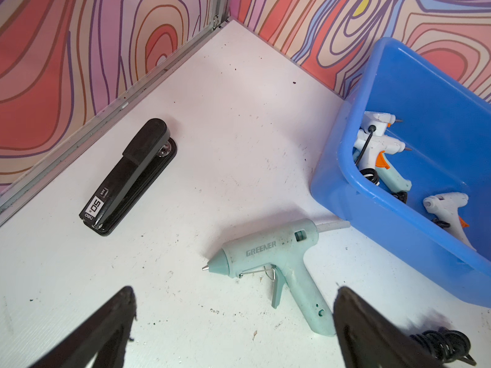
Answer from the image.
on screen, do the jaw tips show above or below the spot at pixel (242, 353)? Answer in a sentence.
In the frame, the jaw tips are above the spot at pixel (242, 353).
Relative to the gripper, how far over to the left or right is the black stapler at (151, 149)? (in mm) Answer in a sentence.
The lateral offset of the black stapler at (151, 149) from the gripper fingertips is 103 millimetres left.
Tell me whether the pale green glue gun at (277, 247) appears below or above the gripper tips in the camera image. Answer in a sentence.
In the camera image, the pale green glue gun at (277, 247) is above the gripper tips.
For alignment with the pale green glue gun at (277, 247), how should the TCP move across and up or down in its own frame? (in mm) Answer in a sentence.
To center the pale green glue gun at (277, 247) on the tool axis, the gripper moves 57 millimetres right and 108 millimetres down.
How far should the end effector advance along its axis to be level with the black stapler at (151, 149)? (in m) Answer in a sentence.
The axial distance from the jaws to the black stapler at (151, 149) is 0.185 metres.
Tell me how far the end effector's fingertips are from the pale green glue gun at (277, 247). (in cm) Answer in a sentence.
The gap between the jaw tips and the pale green glue gun at (277, 247) is about 19.0 centimetres.
